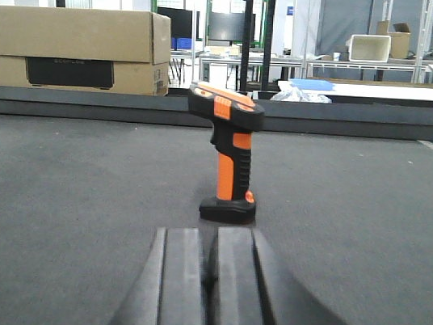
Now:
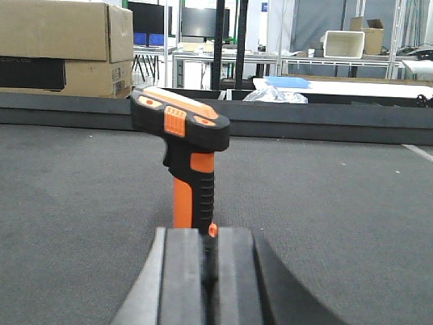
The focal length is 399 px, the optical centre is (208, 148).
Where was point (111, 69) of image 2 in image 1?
[153, 70]
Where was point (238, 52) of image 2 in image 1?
[265, 55]
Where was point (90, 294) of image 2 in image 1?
hidden
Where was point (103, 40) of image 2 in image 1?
[145, 42]
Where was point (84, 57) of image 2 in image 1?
[127, 59]
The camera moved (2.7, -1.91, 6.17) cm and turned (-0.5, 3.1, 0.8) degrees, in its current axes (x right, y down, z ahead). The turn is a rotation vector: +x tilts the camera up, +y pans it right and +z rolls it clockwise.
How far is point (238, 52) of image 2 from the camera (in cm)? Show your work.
Match in image 1: (265, 55)
Lens distortion: small
Without the rotation = (265, 55) rotated by (0.5, -3.1, -0.8) degrees = (242, 51)
Disparity in x = 242 - 238 = 4 px, too small to triangulate
Depth ≈ 200.7 cm
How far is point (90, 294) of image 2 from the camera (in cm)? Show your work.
Match in image 1: hidden, so can't triangulate
Depth ≈ 38.2 cm
